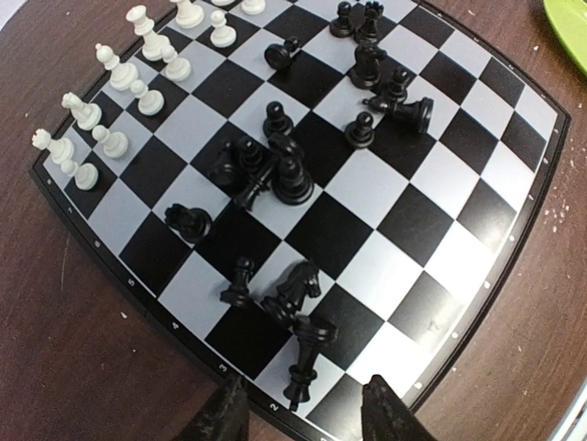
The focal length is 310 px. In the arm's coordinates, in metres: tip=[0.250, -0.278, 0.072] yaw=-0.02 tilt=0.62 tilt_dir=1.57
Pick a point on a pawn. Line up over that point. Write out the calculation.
Pawn: pixel (115, 141)
Going straight down, the gripper lands at: (306, 365)
Error right in the image ≈ -0.107 m
Error up in the image ≈ 0.110 m
Image right, in the arm's axes = (cos(yaw), sin(yaw)) = (cos(-0.02), sin(-0.02)) = (1.000, -0.020)
Image up, in the arm's axes = (-sin(yaw), cos(yaw)) = (0.020, 1.000)
Move = error right × image right + error up × image up = -0.107 × (1.000, -0.020) + 0.110 × (0.020, 1.000) = (-0.105, 0.112) m
New position = tip + move = (0.250, -0.278) + (-0.105, 0.112) = (0.145, -0.166) m
Distance to move = √((-0.105)² + 0.112²) = 0.154 m
Lined up before moving (within 0.02 m)? 0.154 ≥ 0.02, so no
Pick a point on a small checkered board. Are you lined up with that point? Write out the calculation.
Small checkered board: pixel (415, 222)
Going straight down, the gripper lands at: (306, 365)
Error right in the image ≈ 0.054 m
Error up in the image ≈ 0.066 m
Image right, in the arm's axes = (cos(yaw), sin(yaw)) = (cos(-0.02), sin(-0.02)) = (1.000, -0.020)
Image up, in the arm's axes = (-sin(yaw), cos(yaw)) = (0.020, 1.000)
Move = error right × image right + error up × image up = 0.054 × (1.000, -0.020) + 0.066 × (0.020, 1.000) = (0.055, 0.065) m
New position = tip + move = (0.250, -0.278) + (0.055, 0.065) = (0.305, -0.213) m
Distance to move = √(0.055² + 0.065²) = 0.085 m
Lined up (within 0.02 m)? 0.085 ≥ 0.02, so no
